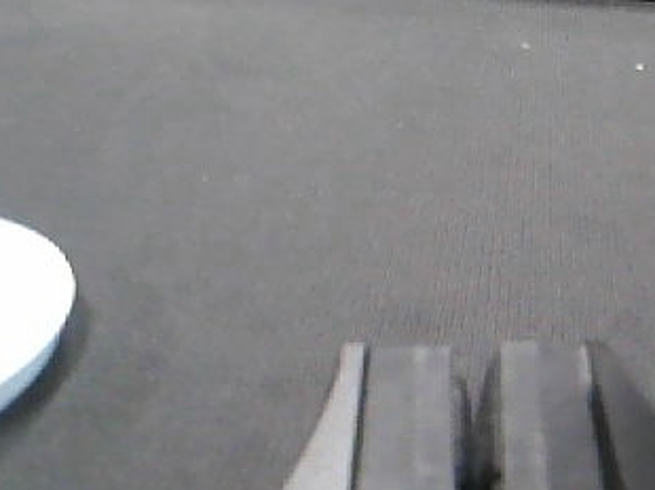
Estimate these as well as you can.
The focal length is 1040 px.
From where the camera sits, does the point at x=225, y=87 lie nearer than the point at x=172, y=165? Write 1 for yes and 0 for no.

0

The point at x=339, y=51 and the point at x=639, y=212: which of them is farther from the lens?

The point at x=339, y=51

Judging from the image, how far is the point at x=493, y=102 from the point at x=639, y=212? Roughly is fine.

0.18 metres

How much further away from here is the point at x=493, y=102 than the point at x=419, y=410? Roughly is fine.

0.60 metres

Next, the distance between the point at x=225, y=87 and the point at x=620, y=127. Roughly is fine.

0.27 metres

